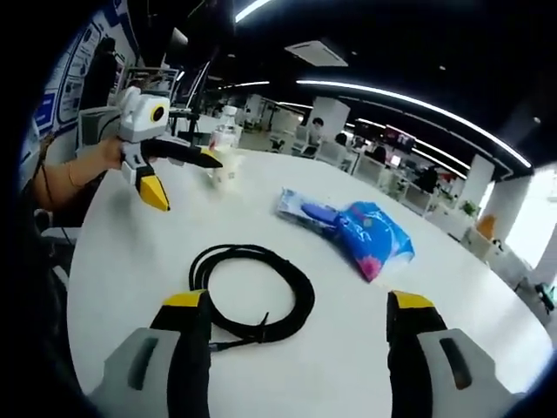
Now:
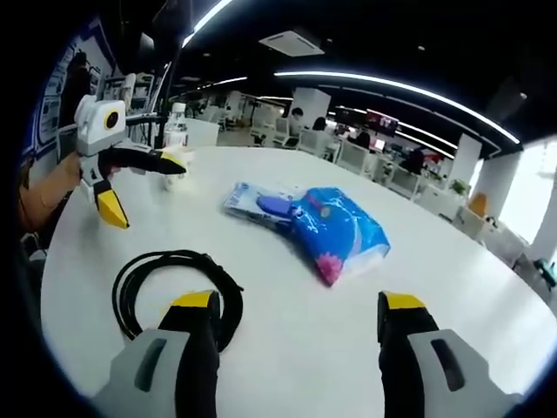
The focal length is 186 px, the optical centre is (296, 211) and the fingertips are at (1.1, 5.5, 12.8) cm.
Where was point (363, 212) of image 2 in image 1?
[396, 225]
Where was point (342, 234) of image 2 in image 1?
[382, 241]
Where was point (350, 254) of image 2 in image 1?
[389, 256]
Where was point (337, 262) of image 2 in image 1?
[377, 263]
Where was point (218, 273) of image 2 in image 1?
[287, 267]
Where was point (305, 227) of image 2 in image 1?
[351, 234]
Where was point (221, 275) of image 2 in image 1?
[290, 269]
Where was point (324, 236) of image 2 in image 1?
[367, 241]
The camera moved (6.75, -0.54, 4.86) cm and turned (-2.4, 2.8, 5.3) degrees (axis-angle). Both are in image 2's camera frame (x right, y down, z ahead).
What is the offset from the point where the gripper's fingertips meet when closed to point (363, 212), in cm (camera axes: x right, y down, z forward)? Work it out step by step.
Match in image 1: (396, 225)
Lens distortion: too large to triangulate
Depth by eye ~ 24.8 cm
Right of the camera ~ 9.4 cm
Down from the camera ~ 0.1 cm
From the fingertips = (right, down, depth) - fingertips = (9.4, 0.1, 24.8) - (1.1, 5.5, 12.8) = (8.3, -5.4, 12.0) cm
Between the fingers? no
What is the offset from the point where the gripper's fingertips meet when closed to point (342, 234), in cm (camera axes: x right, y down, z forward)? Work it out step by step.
Match in image 1: (382, 241)
Lens distortion: too large to triangulate
Depth by eye ~ 22.5 cm
Right of the camera = (x - centre x) * depth / focal length = (342 - 296) * 22.5 / 186 = 5.6 cm
Down from the camera = (y - centre y) * depth / focal length = (234 - 211) * 22.5 / 186 = 2.8 cm
From the fingertips = (right, down, depth) - fingertips = (5.6, 2.8, 22.5) - (1.1, 5.5, 12.8) = (4.5, -2.7, 9.7) cm
Between the fingers? no
